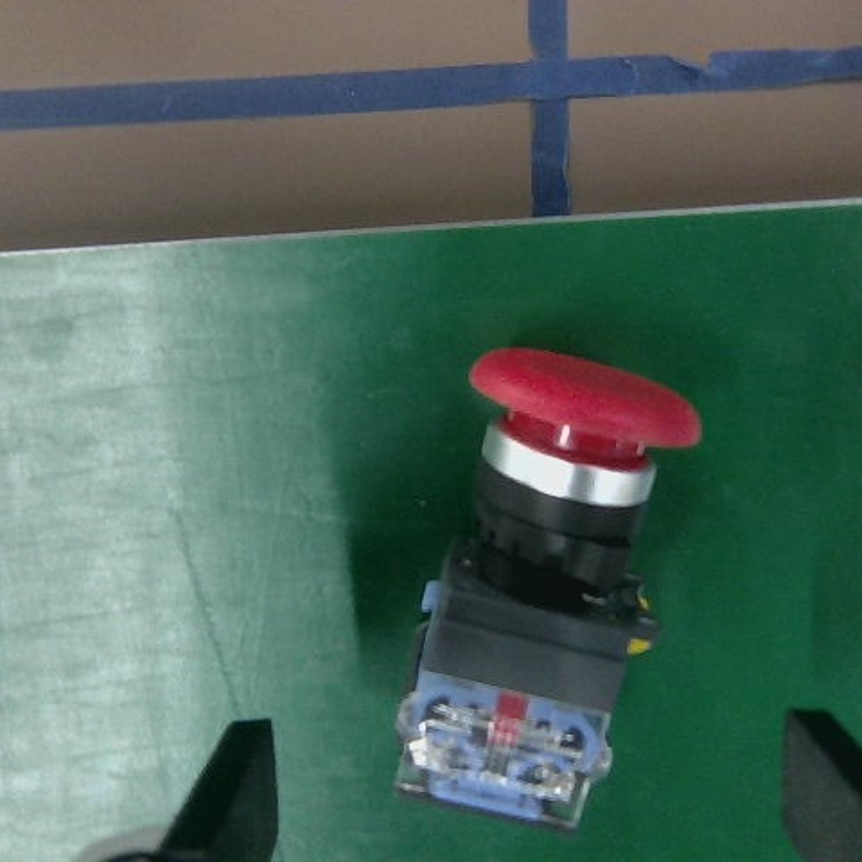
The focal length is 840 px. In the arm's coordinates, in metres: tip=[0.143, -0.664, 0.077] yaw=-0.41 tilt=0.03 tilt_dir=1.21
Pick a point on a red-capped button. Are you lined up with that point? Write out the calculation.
Red-capped button: at (571, 404)
Where the gripper would land: (523, 731)
Gap right in the picture ≈ 0.009 m
Gap up in the picture ≈ 0.063 m
Picture right, in the arm's axes = (cos(yaw), sin(yaw)) = (cos(-0.41), sin(-0.41)) = (0.917, -0.399)
Picture up, in the arm's axes = (-sin(yaw), cos(yaw)) = (0.399, 0.917)
Move = gap right × picture right + gap up × picture up = 0.009 × (0.917, -0.399) + 0.063 × (0.399, 0.917) = (0.033, 0.054) m
New position = tip + move = (0.143, -0.664) + (0.033, 0.054) = (0.176, -0.610) m
Distance to move = √(0.033² + 0.054²) = 0.063 m
Lined up (within 0.02 m)? 0.063 ≥ 0.02, so no
